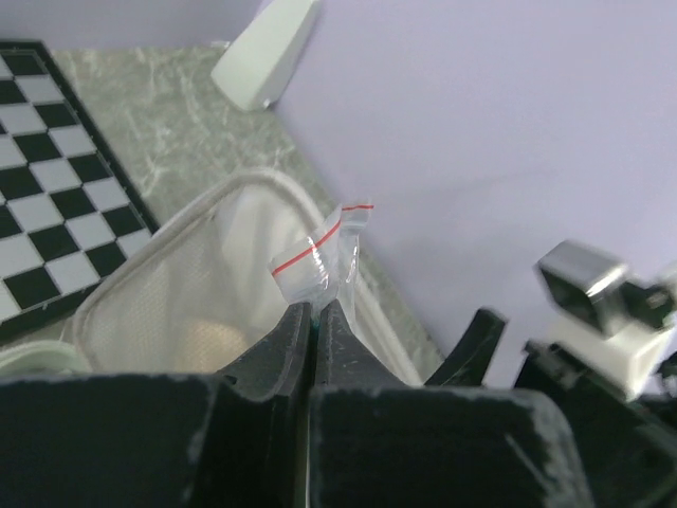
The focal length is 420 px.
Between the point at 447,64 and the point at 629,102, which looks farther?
the point at 447,64

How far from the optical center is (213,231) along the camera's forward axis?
0.921 ft

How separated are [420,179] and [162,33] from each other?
0.44 meters

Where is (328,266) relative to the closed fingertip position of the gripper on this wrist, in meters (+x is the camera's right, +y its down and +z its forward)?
(0.003, -0.014, 0.002)

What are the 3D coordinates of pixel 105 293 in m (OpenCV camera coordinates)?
(-0.180, 0.029, 0.319)

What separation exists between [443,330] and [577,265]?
1.791 feet

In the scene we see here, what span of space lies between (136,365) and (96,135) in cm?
30.1

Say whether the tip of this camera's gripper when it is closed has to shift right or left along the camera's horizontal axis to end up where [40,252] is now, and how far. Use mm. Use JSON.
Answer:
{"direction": "left", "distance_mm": 281}

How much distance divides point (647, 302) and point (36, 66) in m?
0.62

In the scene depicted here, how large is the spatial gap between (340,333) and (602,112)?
52.1 cm

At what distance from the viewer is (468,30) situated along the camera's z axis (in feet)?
1.72

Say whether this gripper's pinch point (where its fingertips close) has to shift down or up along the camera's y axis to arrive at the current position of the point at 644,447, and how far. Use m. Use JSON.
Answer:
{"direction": "down", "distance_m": 0.062}

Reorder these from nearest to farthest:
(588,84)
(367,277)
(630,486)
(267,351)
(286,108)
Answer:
(267,351) < (630,486) < (588,84) < (367,277) < (286,108)

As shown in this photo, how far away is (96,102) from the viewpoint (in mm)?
524

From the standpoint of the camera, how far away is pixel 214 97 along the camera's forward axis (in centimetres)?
65.0

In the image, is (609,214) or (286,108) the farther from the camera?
(286,108)

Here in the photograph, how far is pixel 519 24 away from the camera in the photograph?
0.49 m

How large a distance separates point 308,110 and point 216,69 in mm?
161

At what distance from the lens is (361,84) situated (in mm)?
638

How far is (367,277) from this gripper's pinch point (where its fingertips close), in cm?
53.7

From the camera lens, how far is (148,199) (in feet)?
1.67

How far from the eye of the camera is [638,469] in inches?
6.71

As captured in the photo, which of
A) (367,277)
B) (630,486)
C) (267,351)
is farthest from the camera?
(367,277)

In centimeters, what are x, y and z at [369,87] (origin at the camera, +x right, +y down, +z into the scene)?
(5.0, -25.9, 63.2)

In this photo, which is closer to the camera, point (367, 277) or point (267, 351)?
point (267, 351)

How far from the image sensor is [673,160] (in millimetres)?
461

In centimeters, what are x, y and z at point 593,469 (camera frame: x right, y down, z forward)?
(11.7, 9.7, 18.6)
